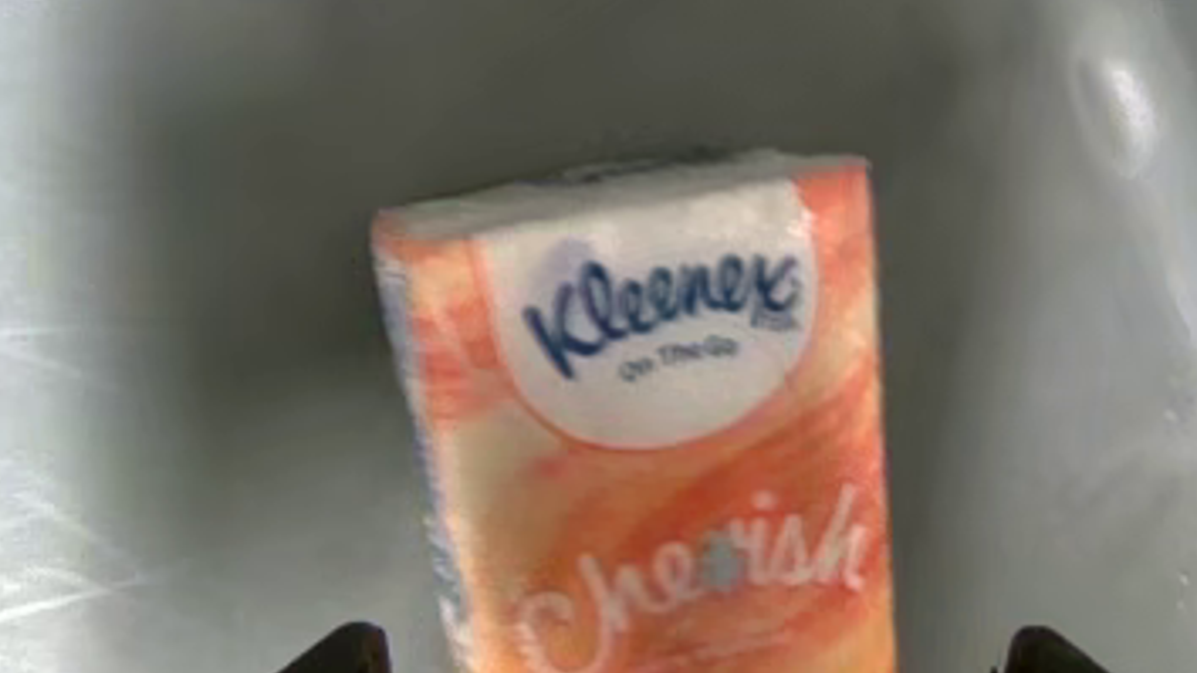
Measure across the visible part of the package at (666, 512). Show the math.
Real size ≈ 4.7 cm
Opposite edges: (438, 555), (884, 471)
Size in pixels = √((884 − 438)² + (555 − 471)²) = 454 px
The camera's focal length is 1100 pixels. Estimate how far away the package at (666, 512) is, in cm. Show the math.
Distance from the camera = focal length × real size / size in pixels = 1100 × 4.7 / 454 = 11.4 cm
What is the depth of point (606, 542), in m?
0.11
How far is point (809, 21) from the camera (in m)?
0.14
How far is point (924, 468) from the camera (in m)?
0.17
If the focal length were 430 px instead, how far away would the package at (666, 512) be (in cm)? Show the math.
Distance from the camera = focal length × real size / size in pixels = 430 × 4.7 / 454 = 4.5 cm
